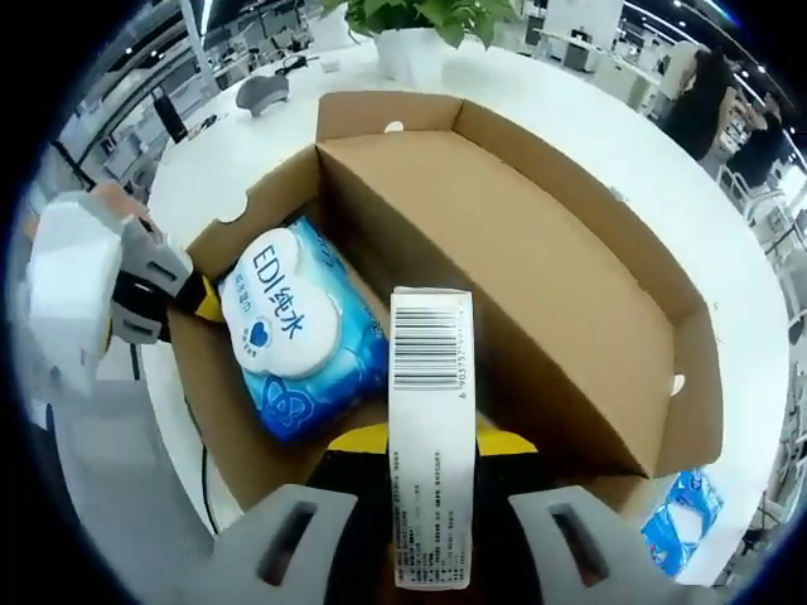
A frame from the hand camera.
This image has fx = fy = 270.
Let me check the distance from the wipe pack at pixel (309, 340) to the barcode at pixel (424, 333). 75 millimeters
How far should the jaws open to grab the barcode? 21 millimeters
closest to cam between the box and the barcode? the barcode
